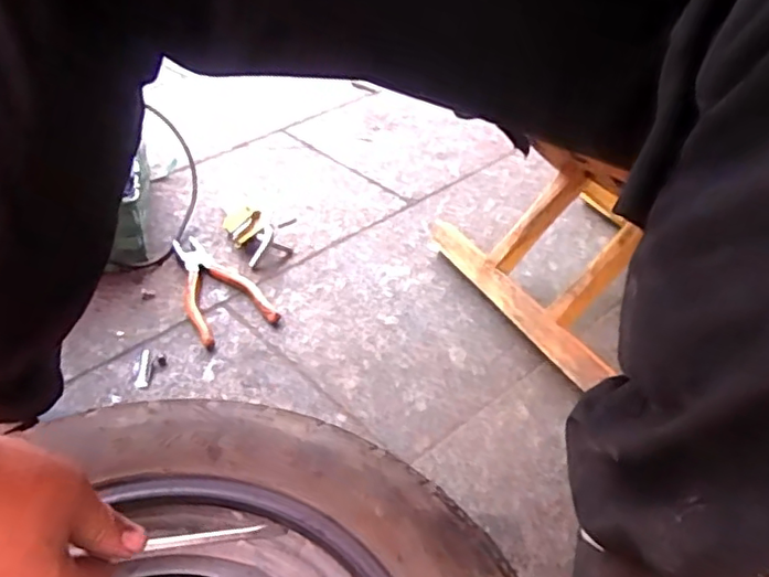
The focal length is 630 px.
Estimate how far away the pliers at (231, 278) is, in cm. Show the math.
Edges: (173, 241), (215, 346)
Real size across the line of sight ~ 12.9 cm
Size in the image = sqrt((215 - 173)**2 + (346 - 241)**2) = 113 px
Depth = focal length * real size / size in the image = 630 * 12.9 / 113 = 71.9 cm
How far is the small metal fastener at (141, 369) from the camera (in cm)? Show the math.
Edges: (145, 349), (141, 390)
Real size across the line of sight ~ 4.1 cm
Size in the image = sqrt((145 - 141)**2 + (390 - 349)**2) = 41 px
Depth = focal length * real size / size in the image = 630 * 4.1 / 41 = 63.0 cm
